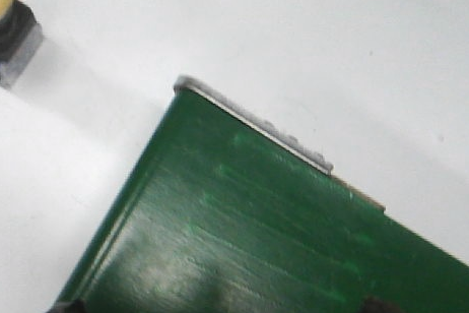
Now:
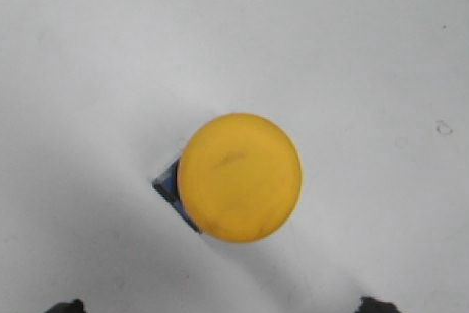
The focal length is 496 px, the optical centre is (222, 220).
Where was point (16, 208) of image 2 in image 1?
out of view
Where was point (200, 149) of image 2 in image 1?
out of view
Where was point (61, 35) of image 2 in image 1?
out of view
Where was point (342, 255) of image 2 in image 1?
[144, 90]
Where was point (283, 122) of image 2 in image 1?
out of view
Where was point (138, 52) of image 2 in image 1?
out of view
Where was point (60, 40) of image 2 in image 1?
out of view
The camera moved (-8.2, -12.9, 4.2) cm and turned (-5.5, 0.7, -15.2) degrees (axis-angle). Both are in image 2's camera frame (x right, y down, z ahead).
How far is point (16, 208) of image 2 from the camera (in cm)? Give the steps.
In image 1: out of view, so can't triangulate
Depth by eye ≈ 20.6 cm
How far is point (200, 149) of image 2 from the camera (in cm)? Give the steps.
In image 1: out of view, so can't triangulate
Depth by eye ≈ 14.7 cm
